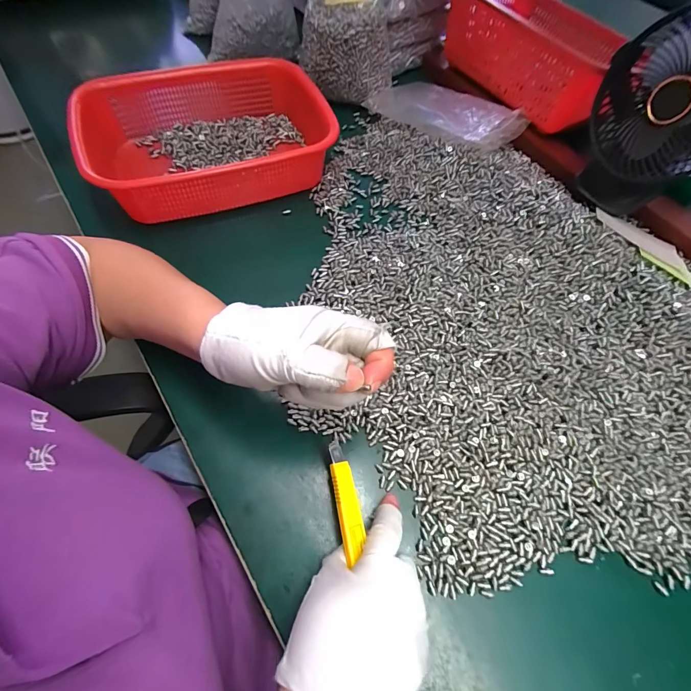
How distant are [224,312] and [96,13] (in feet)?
2.706

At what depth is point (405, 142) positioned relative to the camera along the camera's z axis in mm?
502

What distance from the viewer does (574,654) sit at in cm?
25.8

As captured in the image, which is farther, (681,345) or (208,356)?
(681,345)

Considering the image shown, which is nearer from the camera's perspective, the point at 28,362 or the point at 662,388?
the point at 28,362

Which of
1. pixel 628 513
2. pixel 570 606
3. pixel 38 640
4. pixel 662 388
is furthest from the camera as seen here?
pixel 662 388

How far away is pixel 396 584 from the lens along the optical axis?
0.235 meters

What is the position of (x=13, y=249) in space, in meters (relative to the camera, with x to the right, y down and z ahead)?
(-0.239, -0.069, 0.254)

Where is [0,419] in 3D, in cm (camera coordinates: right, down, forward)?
(-19.9, 4.3, 20.4)

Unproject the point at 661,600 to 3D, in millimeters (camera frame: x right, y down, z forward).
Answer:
(248, 200, 277)

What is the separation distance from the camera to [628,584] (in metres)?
0.281

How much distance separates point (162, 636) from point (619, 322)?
48.5 centimetres

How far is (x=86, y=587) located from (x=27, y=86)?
956 millimetres

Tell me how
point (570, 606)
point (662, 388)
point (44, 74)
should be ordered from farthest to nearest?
1. point (44, 74)
2. point (662, 388)
3. point (570, 606)

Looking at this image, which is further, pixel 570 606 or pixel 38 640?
pixel 570 606

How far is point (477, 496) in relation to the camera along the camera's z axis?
30.2cm

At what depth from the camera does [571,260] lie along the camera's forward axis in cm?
40.3

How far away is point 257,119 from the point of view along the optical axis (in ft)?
1.685

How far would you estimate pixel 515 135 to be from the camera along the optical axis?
0.509 meters

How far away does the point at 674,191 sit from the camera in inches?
18.70

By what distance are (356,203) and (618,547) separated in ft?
1.466

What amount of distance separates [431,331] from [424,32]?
0.555 m

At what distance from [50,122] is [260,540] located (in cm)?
97.4
